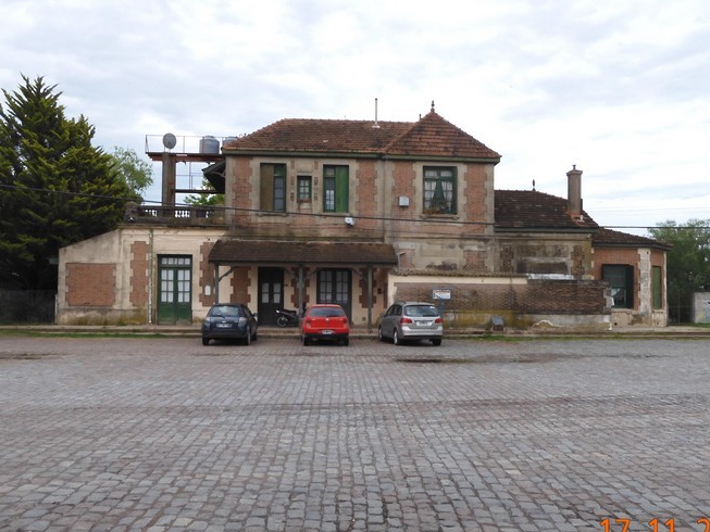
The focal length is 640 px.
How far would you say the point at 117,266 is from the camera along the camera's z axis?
28844mm

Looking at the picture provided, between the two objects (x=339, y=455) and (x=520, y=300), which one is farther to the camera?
(x=520, y=300)

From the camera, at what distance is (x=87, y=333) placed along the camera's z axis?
84.8 ft

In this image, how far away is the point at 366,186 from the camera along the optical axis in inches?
1182

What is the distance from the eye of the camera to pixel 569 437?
7764mm

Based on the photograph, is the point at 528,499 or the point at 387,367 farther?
the point at 387,367

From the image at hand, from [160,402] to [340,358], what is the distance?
830 cm

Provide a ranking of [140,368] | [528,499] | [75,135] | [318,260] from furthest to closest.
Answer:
[75,135]
[318,260]
[140,368]
[528,499]

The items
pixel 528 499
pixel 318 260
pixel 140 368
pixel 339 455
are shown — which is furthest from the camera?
pixel 318 260

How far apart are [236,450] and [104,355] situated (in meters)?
12.8

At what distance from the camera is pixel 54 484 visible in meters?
5.65

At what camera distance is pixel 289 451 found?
7.07m

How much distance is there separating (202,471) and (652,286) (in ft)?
108

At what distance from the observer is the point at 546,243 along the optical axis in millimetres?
31420

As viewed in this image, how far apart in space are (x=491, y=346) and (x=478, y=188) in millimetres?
10300

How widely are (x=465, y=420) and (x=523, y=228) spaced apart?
78.0ft

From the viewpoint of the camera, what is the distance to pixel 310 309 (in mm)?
23262

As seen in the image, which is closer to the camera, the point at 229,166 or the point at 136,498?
the point at 136,498

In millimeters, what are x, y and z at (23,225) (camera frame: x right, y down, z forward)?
(-16114, -1972, 31440)

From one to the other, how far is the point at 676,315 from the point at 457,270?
24.7 metres

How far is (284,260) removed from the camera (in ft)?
89.5

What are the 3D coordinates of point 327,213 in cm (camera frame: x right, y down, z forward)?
(-126, -246, 2990)

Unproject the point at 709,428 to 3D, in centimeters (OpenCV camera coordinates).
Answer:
(470, 215, 825)
